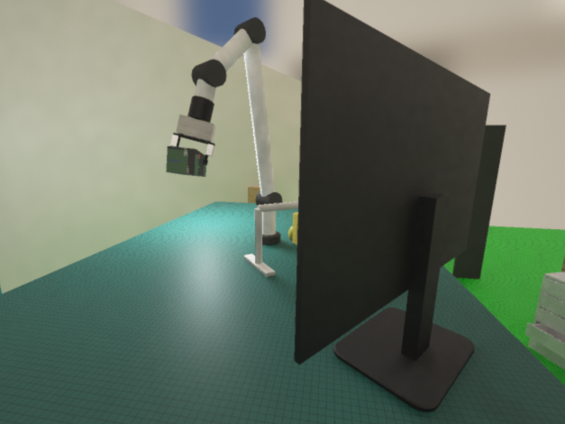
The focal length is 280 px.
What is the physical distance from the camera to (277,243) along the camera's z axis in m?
1.06

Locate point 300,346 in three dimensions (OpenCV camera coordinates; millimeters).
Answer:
(19, 138, 291)

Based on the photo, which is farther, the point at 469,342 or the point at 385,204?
the point at 469,342

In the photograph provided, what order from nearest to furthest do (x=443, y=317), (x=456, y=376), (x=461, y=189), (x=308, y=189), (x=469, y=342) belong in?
1. (x=308, y=189)
2. (x=456, y=376)
3. (x=469, y=342)
4. (x=461, y=189)
5. (x=443, y=317)

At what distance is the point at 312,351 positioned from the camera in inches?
12.05

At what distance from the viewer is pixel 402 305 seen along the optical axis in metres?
0.65

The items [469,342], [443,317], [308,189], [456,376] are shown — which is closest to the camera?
[308,189]

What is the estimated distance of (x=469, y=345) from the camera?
0.51 metres

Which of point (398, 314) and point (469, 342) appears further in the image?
point (398, 314)

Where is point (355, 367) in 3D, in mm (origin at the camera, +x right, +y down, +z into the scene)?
(117, 248, 452)

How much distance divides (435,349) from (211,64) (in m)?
0.83

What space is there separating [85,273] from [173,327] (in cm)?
41.6

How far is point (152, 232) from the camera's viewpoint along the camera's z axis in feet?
3.94

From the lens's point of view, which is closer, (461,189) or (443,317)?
(461,189)

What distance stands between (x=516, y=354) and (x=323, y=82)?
0.58 meters

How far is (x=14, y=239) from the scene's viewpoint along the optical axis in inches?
80.45

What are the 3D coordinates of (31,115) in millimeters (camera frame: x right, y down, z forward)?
(-1809, -691, 2033)

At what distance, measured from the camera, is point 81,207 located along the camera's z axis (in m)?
2.38

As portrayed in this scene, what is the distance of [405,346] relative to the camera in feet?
1.55

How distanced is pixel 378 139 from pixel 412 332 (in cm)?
32.6

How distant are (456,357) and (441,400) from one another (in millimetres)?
103

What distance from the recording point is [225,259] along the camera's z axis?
0.91 metres

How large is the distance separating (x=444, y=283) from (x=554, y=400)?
37.0 cm
